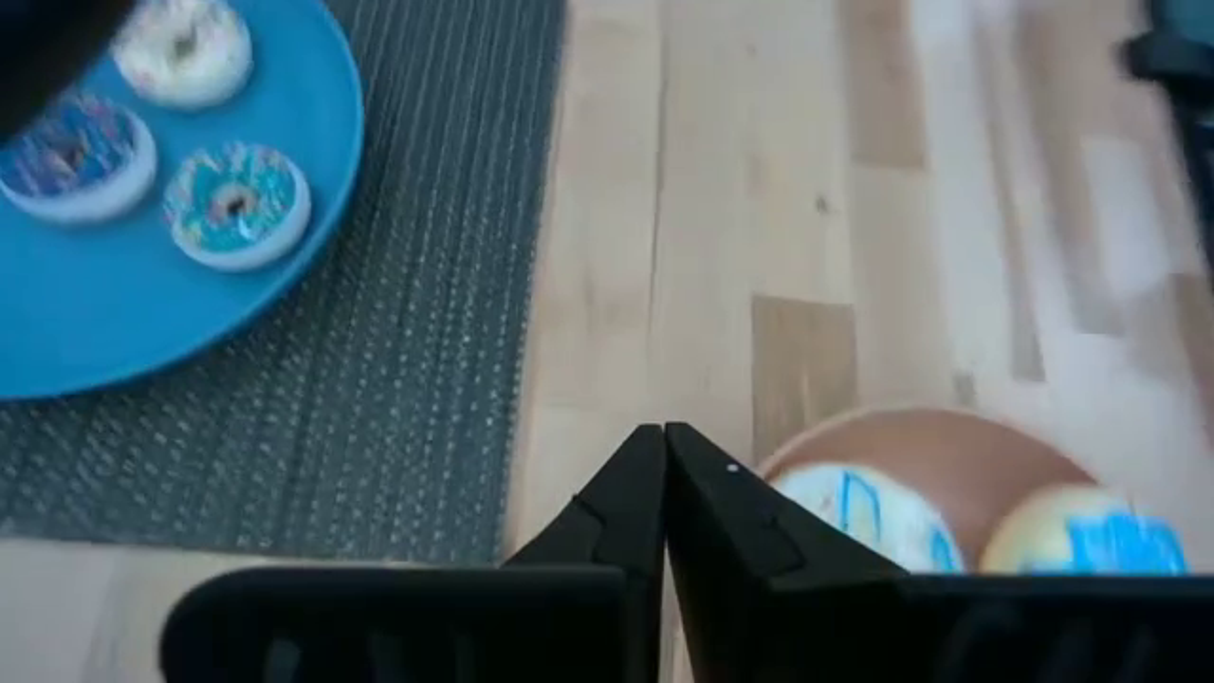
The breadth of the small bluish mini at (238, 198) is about 2.0 inches.
